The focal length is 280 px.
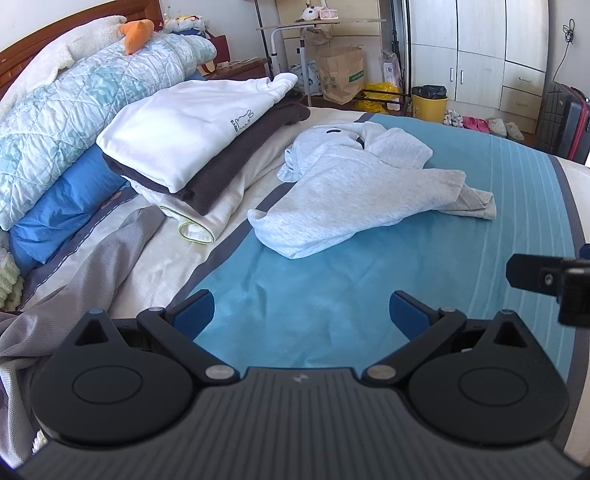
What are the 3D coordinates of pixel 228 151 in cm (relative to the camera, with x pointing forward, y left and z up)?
(41.9, 11.4, 12.5)

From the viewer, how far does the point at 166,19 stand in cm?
96.7

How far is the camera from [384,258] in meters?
0.345

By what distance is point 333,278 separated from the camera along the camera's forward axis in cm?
33.8

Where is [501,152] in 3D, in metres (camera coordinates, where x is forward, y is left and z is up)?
(0.487, -0.456, 0.175)

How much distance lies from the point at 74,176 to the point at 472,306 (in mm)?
760

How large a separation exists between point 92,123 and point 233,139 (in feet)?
1.136

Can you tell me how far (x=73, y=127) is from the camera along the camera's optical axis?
0.400 metres

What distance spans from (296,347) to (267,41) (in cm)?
204.4

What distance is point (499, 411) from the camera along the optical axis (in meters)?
0.039

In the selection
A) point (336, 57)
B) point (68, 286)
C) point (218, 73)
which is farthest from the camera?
point (336, 57)

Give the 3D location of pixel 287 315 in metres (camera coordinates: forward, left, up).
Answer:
(0.311, 0.014, -0.099)

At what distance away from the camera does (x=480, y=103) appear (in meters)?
1.432

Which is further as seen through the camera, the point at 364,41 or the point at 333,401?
the point at 364,41

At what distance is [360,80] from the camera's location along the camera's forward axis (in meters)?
1.511

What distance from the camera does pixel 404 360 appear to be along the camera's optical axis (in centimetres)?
6.6

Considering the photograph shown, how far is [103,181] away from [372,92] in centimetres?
166.3

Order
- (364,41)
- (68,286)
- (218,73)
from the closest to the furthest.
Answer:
(68,286) < (218,73) < (364,41)

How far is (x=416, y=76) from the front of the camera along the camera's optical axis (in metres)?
1.505

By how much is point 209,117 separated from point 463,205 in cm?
42.3

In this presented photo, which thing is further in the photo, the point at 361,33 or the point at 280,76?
the point at 361,33

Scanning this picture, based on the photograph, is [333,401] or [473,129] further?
[473,129]

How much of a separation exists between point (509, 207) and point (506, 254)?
0.372 ft
